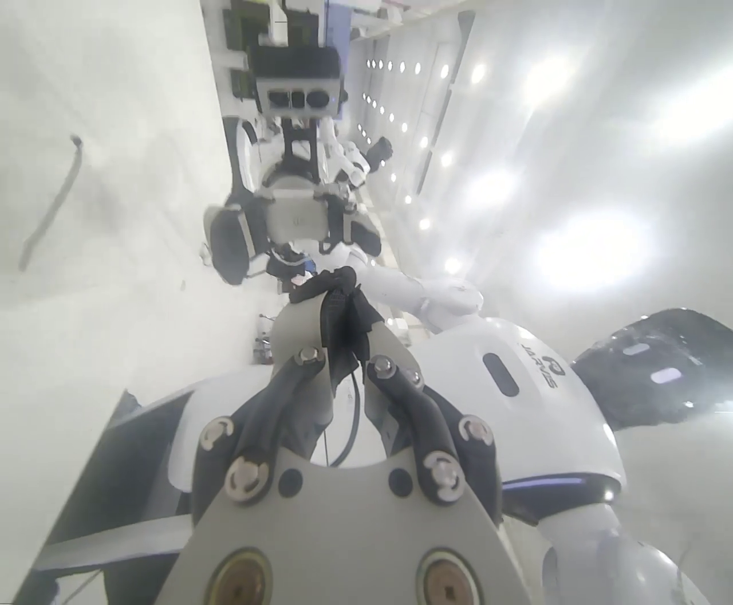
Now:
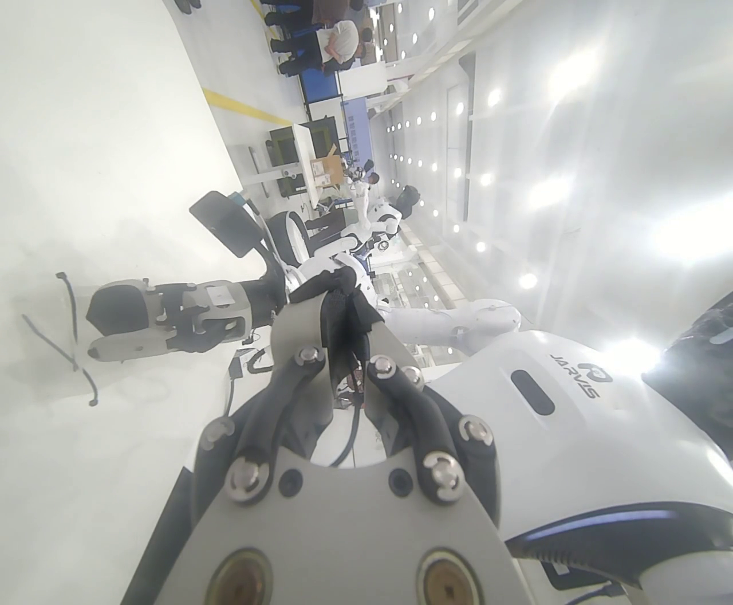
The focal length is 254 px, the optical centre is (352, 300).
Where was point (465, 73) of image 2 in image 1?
[460, 32]
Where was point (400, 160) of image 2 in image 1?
[372, 105]
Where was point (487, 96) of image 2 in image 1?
[472, 69]
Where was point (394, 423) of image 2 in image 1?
on the gripper
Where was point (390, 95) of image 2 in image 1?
[380, 21]
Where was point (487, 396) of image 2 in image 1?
[459, 372]
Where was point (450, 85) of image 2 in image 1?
[442, 39]
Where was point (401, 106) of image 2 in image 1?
[388, 41]
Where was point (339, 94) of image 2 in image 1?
out of view
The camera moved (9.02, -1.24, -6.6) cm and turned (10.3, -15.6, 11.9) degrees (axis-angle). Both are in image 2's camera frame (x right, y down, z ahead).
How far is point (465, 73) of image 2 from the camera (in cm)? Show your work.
Same point in image 1: (460, 32)
Lens distortion: small
Without the rotation = (460, 32) rotated by (-10.3, 15.6, -11.9) degrees = (471, 68)
Parallax in x = 471 − 465 = 6 px, too small to triangulate
Estimated depth ≈ 437.1 cm
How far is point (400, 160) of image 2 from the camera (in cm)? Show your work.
Same point in image 1: (372, 105)
Lens distortion: small
Without the rotation = (372, 105) rotated by (-10.3, 15.6, -11.9) degrees = (404, 157)
Parallax in x = 404 − 400 = 4 px, too small to triangulate
Estimated depth ≈ 610.9 cm
